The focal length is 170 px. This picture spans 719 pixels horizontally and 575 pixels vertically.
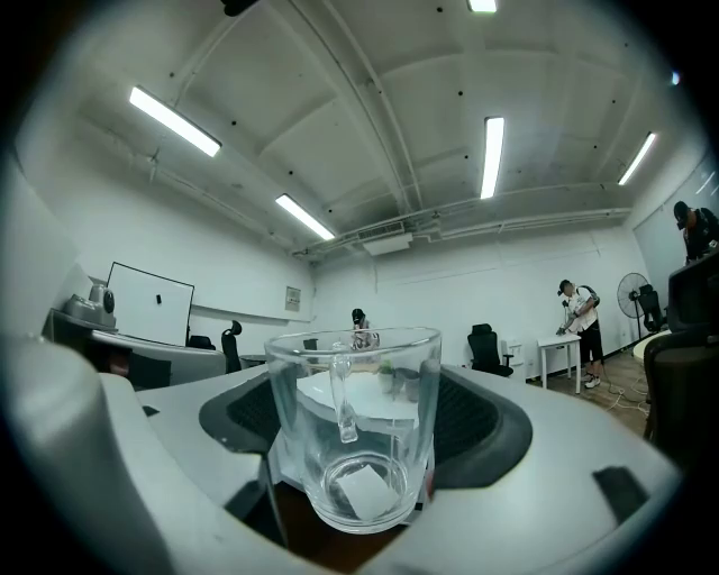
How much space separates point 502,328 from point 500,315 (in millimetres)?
237

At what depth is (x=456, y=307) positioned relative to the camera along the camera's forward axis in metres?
2.846

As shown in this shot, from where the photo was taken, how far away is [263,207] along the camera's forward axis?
2686mm

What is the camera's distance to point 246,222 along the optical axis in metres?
2.770

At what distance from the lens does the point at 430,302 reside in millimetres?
3084

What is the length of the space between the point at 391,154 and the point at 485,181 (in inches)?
53.62

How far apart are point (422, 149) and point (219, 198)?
3189mm

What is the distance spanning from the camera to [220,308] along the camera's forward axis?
2318 millimetres

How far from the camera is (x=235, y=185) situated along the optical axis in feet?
6.972

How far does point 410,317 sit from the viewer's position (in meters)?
3.185

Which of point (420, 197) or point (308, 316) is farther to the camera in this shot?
point (308, 316)

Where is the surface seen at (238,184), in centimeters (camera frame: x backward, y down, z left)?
(-212.2, -157.5, 192.3)

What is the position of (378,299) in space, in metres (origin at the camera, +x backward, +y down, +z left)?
(-3.585, 0.321, -0.375)

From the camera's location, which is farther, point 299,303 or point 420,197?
point 299,303

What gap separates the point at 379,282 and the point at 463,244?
1.917 m

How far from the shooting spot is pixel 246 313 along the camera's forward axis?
2.729 metres

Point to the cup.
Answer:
[357,421]

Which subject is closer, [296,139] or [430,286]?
[296,139]
